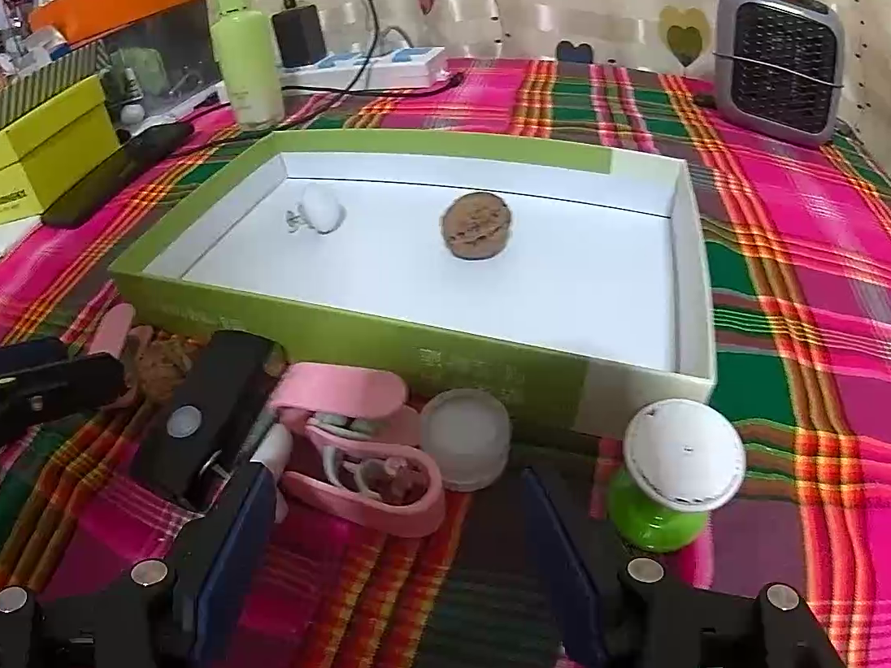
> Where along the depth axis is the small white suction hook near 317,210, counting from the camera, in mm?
about 254 mm
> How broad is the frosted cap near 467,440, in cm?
about 2.6 cm
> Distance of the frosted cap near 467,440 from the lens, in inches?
about 5.5 in
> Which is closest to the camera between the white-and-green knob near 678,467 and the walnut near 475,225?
the white-and-green knob
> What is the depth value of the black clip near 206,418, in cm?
about 15.4 cm
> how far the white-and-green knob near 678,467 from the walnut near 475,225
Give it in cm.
about 13.6 cm
